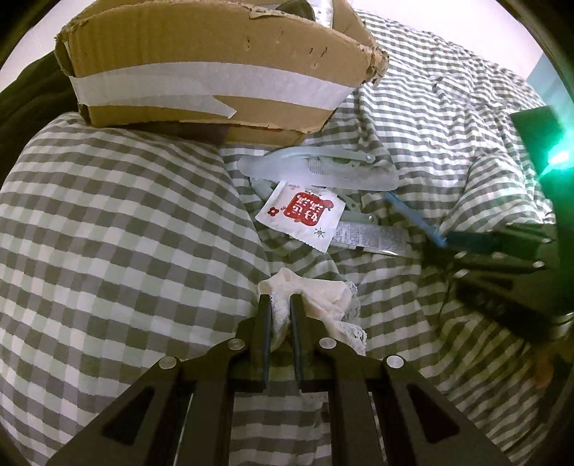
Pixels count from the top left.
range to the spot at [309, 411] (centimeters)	9.2
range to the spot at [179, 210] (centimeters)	10.7
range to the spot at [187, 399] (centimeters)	5.6
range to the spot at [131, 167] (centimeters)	9.6
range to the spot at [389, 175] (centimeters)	18.8
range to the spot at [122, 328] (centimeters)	6.6
